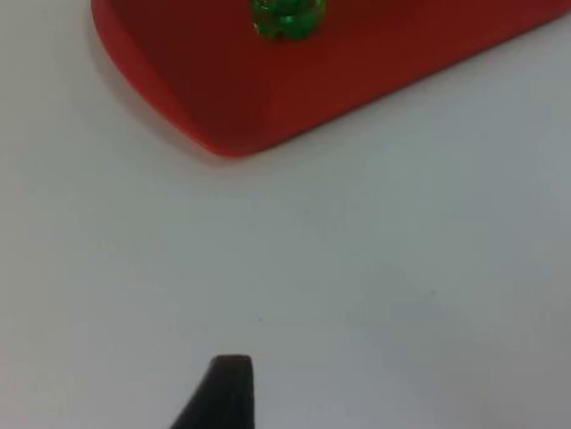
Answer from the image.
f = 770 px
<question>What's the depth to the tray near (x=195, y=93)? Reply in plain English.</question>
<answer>It's 57.6 cm away.</answer>
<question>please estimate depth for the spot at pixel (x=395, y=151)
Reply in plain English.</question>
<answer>54.0 cm or so.</answer>
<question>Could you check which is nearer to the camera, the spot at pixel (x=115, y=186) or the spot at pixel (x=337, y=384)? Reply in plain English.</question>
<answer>The spot at pixel (x=337, y=384) is closest.</answer>
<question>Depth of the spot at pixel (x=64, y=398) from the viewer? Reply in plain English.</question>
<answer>About 43.3 cm from the camera.</answer>
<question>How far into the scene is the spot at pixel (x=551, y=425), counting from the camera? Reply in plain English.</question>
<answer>The spot at pixel (x=551, y=425) sits about 41.2 cm away.</answer>
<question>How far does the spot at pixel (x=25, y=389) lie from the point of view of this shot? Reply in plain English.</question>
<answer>43.8 cm or so.</answer>
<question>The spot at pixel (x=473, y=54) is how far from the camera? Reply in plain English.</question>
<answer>The depth is 59.9 cm.</answer>
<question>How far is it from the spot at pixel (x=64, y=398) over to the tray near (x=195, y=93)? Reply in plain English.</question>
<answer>Approximately 24.6 cm.</answer>
